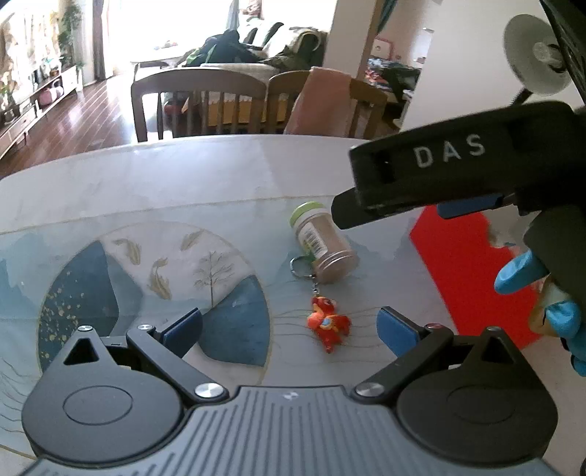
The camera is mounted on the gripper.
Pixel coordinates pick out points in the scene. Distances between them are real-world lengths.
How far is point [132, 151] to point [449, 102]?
About 96.9 cm, straight-line.
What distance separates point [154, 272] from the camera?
Somewhere near 25.1 cm.
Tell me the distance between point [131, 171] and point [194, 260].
Around 20.5 cm, point to point.
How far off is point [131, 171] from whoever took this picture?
Approximately 35.1 cm.
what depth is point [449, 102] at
It's 76.5 cm away.
